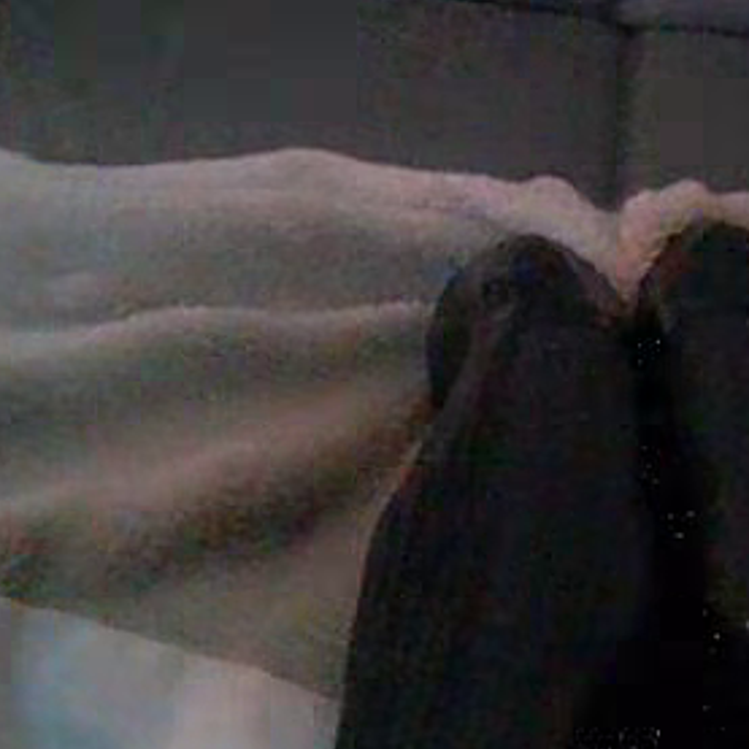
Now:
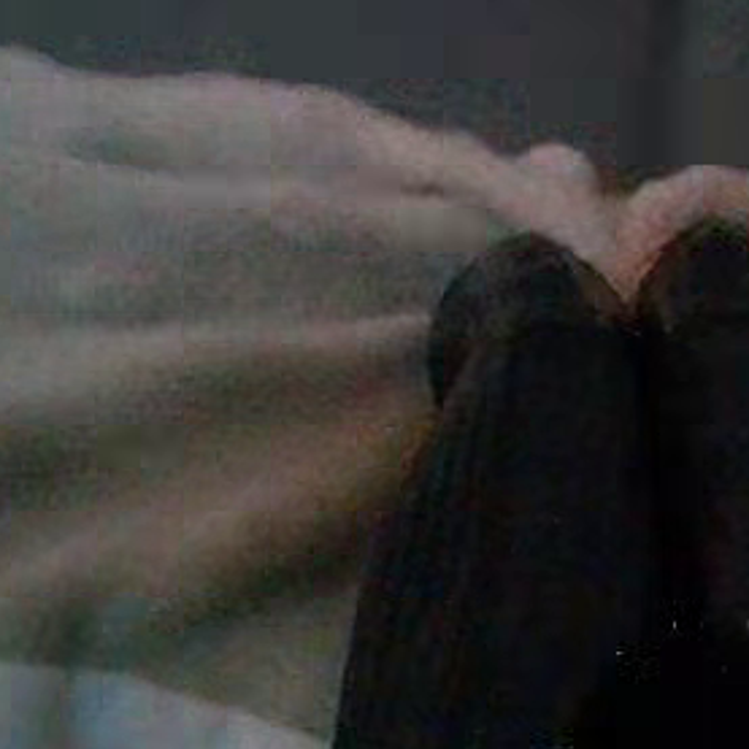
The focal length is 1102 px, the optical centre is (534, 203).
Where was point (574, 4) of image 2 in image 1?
[560, 91]
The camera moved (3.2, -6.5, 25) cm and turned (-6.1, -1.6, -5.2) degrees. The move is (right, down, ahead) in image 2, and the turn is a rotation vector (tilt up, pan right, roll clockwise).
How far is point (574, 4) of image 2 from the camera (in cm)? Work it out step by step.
In image 1: (560, 91)
Lens distortion: small
Corrected for the turn = (560, 91) rotated by (6.1, 1.6, 5.2) degrees = (607, -25)
Disparity in x = 607 − 574 = 33 px
Pixels from centre = 607 − 534 = 73 px
Depth = (focal length × move right − pixels from centre × move ahead) ÷ disparity = (1102 × 3.2 − 73 × 25) ÷ 33 = (3526.4 − 1825) ÷ 33 = 1701.4 ÷ 33 = 51.6 cm
